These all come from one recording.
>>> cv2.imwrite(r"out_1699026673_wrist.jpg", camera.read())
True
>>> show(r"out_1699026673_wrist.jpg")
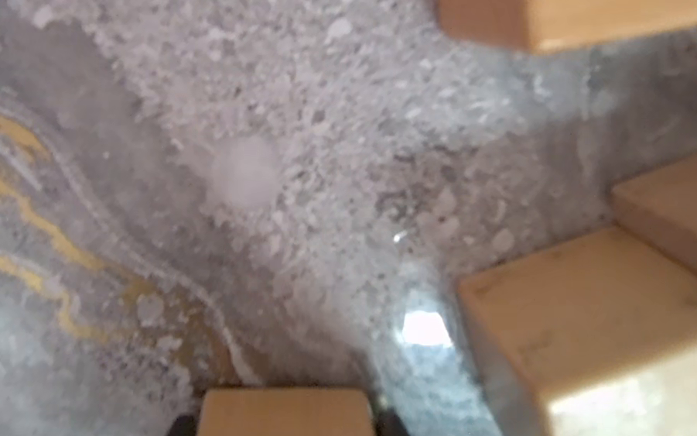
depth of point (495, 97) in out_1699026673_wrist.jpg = 8.7 centimeters
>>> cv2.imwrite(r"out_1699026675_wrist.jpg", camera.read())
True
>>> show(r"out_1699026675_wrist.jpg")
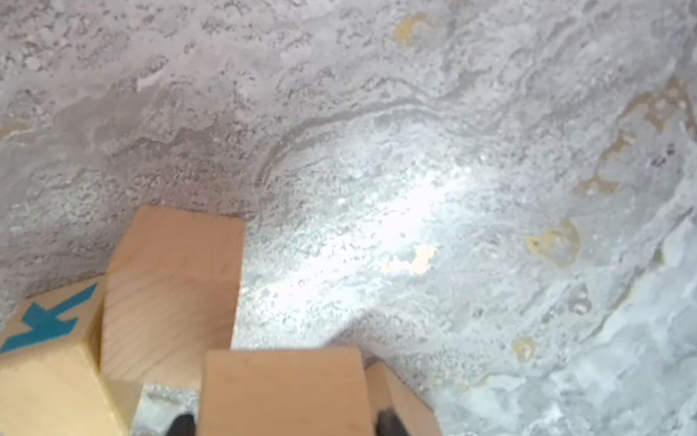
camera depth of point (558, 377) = 18.3 centimeters
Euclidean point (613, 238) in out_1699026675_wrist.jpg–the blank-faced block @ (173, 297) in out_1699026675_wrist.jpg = 12.5 centimeters
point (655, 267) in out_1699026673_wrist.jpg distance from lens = 8.4 centimeters
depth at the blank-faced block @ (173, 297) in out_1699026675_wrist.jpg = 11.7 centimeters
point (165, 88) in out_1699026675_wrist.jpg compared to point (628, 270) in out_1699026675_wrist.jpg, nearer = Point (165, 88) in out_1699026675_wrist.jpg
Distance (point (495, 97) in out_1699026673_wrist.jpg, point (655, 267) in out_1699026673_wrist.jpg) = 3.3 centimeters
